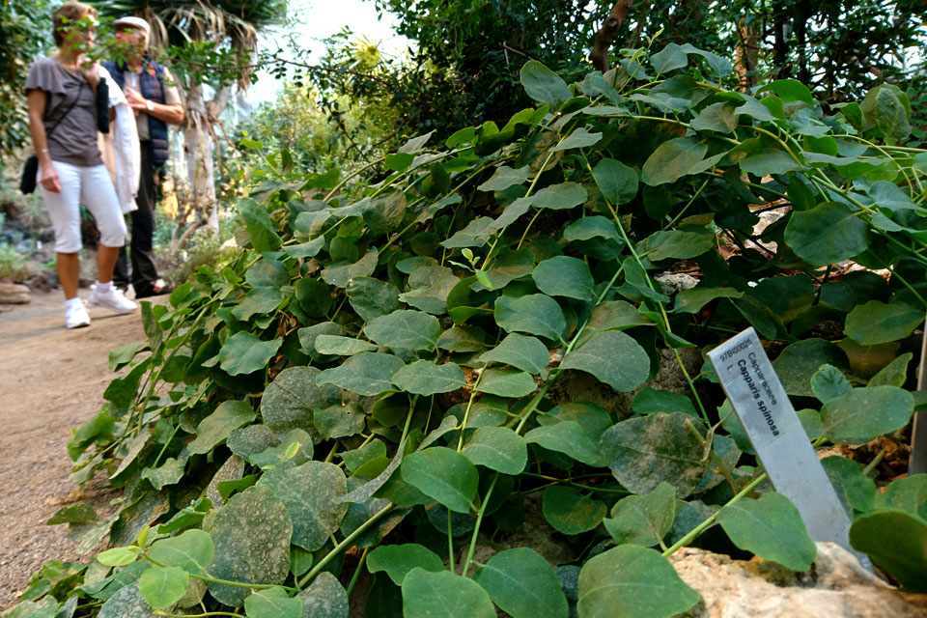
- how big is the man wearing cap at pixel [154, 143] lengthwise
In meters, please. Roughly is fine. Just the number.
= 1.6
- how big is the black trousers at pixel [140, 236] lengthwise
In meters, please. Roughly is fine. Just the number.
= 0.9
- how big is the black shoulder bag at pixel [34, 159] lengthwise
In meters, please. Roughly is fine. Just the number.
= 0.6
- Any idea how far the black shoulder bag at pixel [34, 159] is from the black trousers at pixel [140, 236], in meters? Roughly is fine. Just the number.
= 0.9
